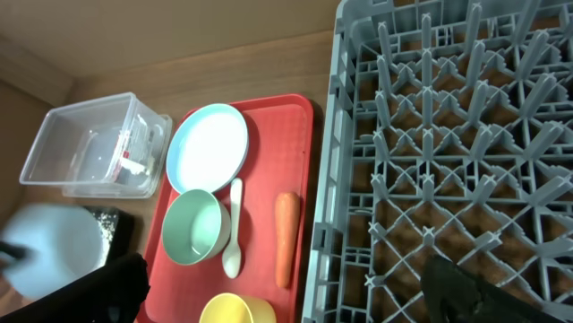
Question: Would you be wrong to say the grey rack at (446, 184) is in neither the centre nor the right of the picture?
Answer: Yes

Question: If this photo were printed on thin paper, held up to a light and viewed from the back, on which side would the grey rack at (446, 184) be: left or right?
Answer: Left

